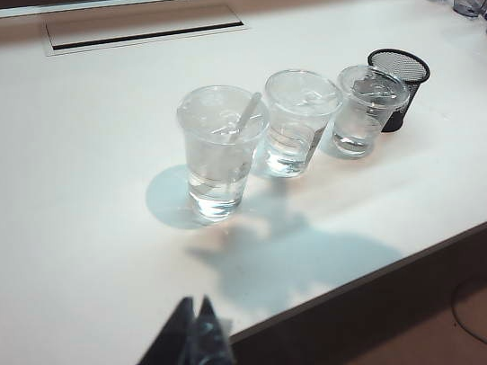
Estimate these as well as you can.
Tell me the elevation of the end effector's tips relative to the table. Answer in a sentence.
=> I'd estimate 12.6 in.
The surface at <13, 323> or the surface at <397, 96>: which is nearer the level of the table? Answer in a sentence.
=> It's the surface at <13, 323>.
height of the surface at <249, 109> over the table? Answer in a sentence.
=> It's 5.8 in up.
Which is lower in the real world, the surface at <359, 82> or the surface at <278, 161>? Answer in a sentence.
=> The surface at <278, 161> is lower.
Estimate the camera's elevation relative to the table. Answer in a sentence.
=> The camera is at 16.3 in.
